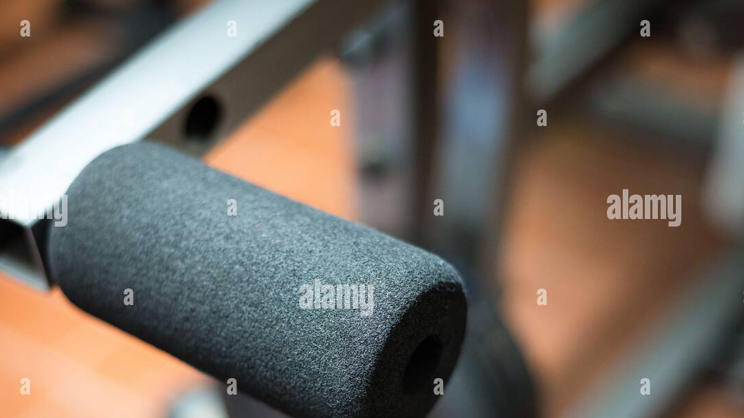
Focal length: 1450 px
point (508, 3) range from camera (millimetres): 763
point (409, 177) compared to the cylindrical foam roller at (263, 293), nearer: cylindrical foam roller at (263, 293)
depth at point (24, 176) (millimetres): 637
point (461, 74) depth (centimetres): 79.2
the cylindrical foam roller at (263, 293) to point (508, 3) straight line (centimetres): 27.9
